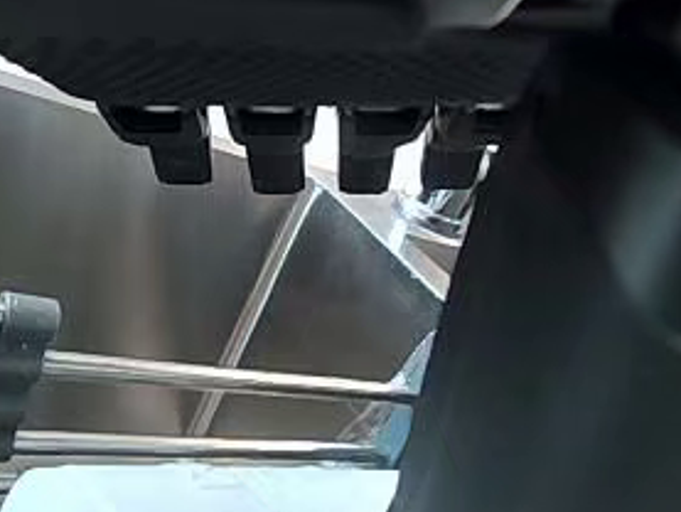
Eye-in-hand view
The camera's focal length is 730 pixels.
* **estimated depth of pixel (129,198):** 37 cm
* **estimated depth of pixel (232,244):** 41 cm
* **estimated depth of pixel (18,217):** 34 cm
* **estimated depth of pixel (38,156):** 33 cm
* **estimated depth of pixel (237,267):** 42 cm
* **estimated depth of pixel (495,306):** 6 cm
